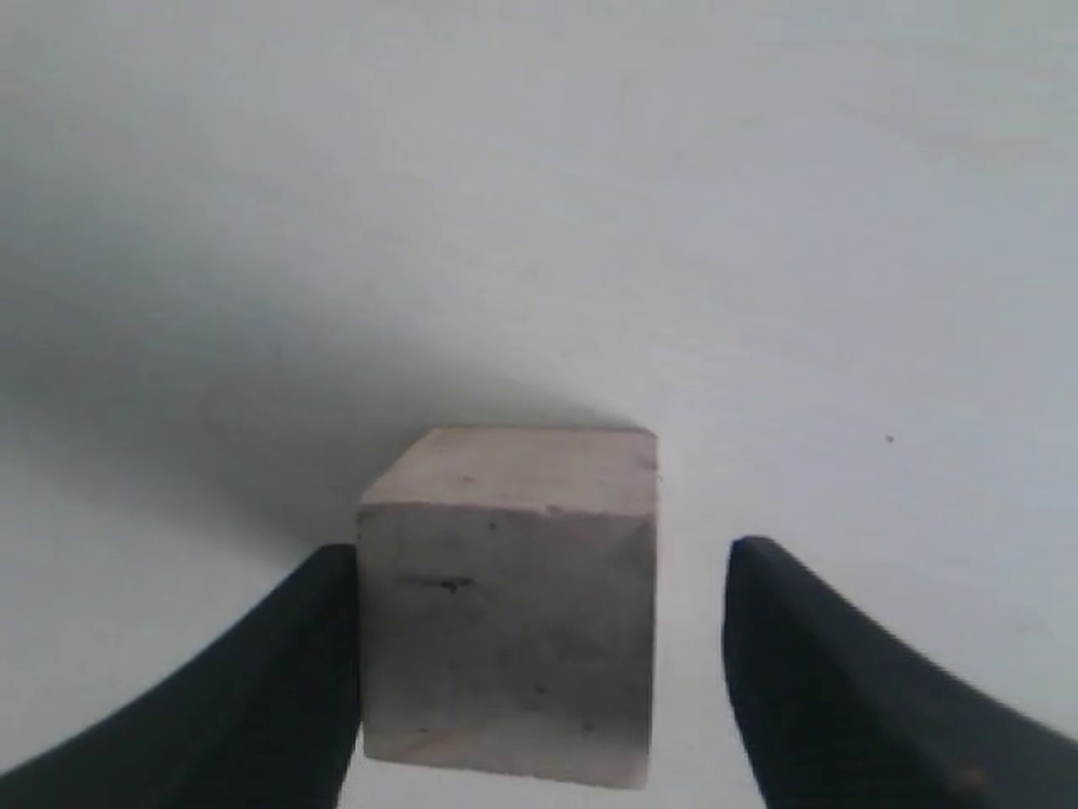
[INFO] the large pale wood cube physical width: 1.4 inches
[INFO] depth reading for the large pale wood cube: 3.9 inches
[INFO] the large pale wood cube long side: 2.0 inches
